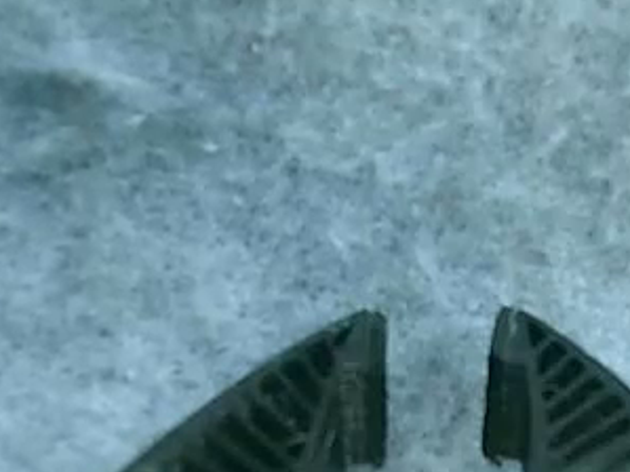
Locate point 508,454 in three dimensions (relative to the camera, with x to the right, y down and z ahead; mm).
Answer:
(23, 26, 114)

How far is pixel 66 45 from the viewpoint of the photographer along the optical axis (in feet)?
0.386

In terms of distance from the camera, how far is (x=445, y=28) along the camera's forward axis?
4.71 inches

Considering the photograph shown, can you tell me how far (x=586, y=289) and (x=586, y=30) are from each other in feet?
0.114

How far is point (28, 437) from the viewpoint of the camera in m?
0.124

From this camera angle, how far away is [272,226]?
12.3 cm

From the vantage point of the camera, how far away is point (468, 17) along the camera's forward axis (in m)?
0.120

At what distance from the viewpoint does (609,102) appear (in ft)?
0.398

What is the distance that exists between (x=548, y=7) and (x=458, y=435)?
58mm

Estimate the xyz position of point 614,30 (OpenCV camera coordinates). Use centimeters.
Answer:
(3.9, -2.7, 12.0)

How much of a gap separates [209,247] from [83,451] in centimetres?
2.9

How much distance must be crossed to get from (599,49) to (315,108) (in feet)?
0.126

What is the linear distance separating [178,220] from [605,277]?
5.7 cm

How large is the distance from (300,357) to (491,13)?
0.163 ft

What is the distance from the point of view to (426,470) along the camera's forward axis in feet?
0.416

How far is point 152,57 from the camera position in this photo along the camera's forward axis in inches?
4.66

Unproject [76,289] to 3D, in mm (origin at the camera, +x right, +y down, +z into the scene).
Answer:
(-29, 6, 123)

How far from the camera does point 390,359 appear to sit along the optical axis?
12.6 cm
